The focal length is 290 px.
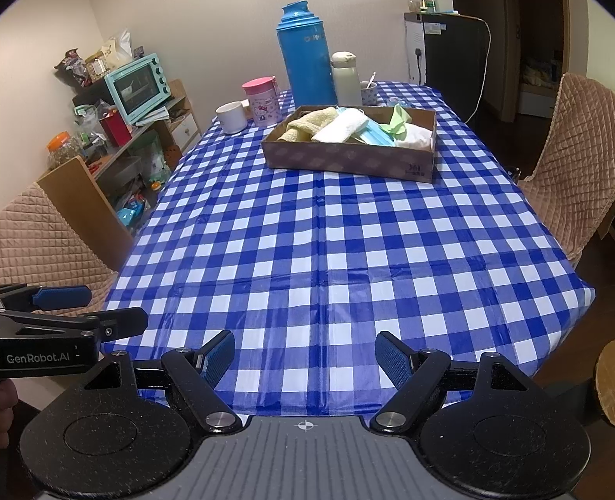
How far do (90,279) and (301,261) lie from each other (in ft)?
3.228

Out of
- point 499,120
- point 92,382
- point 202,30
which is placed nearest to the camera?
point 92,382

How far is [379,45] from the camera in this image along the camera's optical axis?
1165 millimetres

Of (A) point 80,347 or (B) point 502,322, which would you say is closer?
(A) point 80,347

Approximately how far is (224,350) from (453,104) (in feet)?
4.383

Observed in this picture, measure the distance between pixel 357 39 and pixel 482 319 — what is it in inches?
55.96

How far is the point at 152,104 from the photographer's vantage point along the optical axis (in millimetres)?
1213

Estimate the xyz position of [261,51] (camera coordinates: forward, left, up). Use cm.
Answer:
(123.3, 23.3, 102.8)

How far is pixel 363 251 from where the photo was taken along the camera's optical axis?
0.403 m

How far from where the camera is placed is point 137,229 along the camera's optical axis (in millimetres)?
1057

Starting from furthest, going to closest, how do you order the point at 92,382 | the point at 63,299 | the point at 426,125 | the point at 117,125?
1. the point at 117,125
2. the point at 426,125
3. the point at 63,299
4. the point at 92,382

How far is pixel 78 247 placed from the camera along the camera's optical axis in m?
0.862

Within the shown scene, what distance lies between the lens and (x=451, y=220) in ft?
1.364

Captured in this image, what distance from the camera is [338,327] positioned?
1.079ft

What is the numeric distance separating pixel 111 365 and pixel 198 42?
1.665 meters

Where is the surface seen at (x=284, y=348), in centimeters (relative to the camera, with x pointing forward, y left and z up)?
(32.2, 2.6, -11.3)

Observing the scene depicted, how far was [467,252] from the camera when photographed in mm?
368

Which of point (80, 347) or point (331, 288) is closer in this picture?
point (80, 347)

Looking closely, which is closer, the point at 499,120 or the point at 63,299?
the point at 63,299

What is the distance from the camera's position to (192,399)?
0.205 feet

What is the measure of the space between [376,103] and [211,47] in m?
1.035

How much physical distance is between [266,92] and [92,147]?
81.8 cm

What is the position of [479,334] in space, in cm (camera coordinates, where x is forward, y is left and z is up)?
(28.5, -20.0, -9.5)
